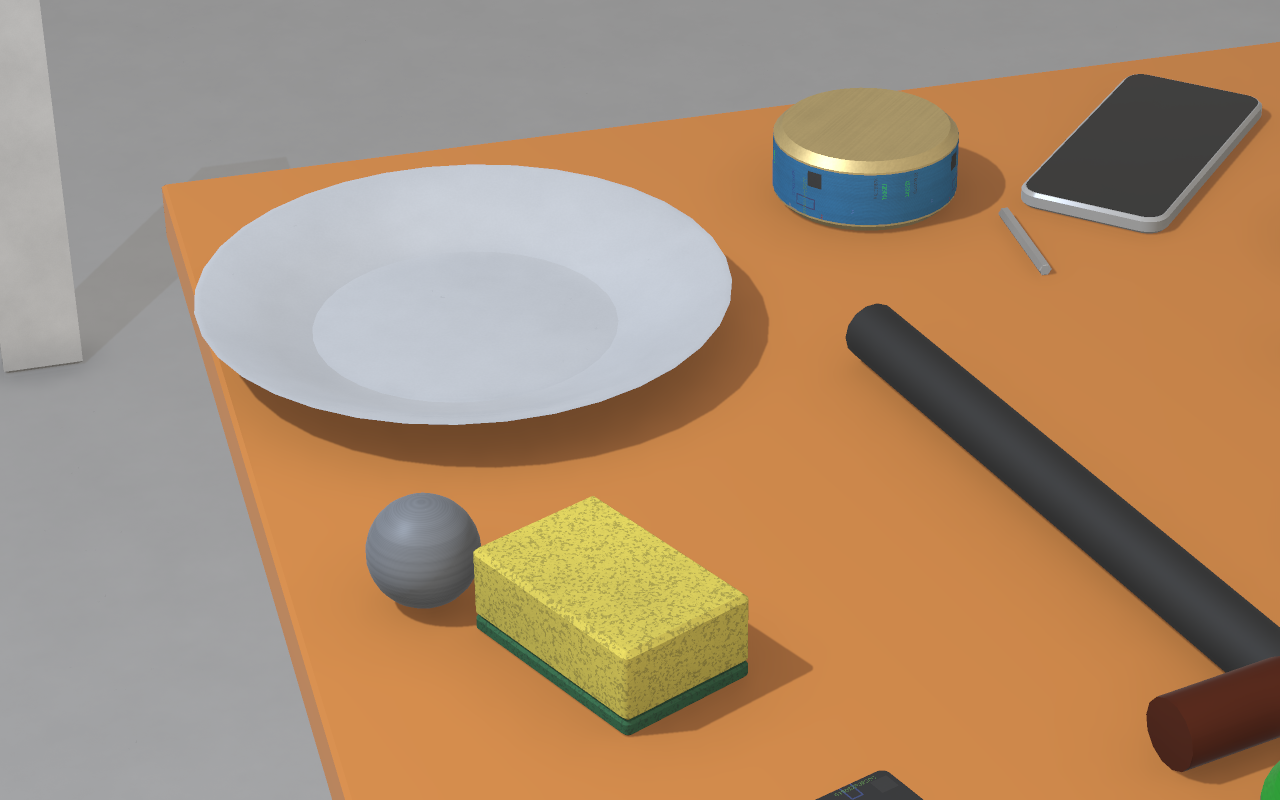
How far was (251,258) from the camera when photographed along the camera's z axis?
4.442ft

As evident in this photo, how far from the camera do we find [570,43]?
3.332 m

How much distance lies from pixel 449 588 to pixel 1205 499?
0.302 metres

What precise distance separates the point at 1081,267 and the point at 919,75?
1.900 m

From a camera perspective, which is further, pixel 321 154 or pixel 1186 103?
pixel 321 154

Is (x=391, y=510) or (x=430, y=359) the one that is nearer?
(x=391, y=510)

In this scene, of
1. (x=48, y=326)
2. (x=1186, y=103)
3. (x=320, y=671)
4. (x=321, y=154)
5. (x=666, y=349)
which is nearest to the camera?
(x=320, y=671)

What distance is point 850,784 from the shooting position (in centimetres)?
106.1

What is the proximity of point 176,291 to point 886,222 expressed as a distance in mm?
1564

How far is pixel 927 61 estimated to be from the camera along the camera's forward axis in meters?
3.282

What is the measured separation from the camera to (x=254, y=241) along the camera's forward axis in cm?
136.3

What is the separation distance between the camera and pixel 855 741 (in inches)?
42.63

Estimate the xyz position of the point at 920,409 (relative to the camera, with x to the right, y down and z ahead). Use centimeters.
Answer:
(11.3, 0.4, 125.8)

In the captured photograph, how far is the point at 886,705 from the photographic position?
3.611 feet

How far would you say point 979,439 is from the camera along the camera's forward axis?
1.220m

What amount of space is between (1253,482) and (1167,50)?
213.8cm

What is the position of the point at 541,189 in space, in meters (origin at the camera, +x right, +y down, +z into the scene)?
(-0.045, -0.095, 1.406)
